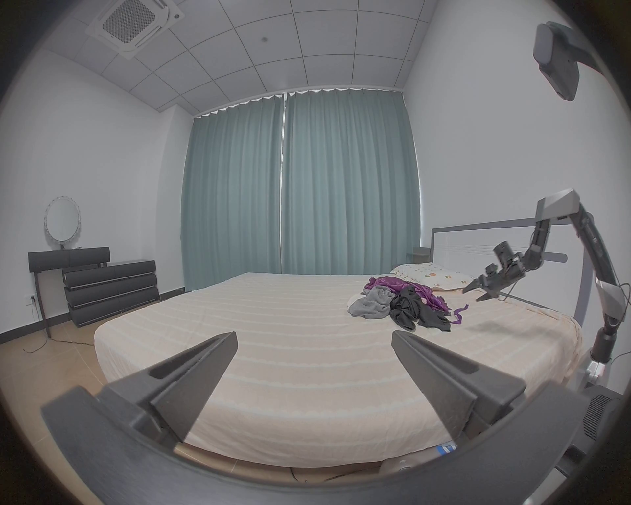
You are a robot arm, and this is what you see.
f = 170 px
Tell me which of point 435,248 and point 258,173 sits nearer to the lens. point 435,248
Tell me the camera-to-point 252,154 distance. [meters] 1.99
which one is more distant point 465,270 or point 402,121 point 402,121
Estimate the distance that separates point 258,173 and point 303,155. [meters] 0.61
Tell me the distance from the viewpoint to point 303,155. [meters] 1.92
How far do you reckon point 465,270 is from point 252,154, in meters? 2.63
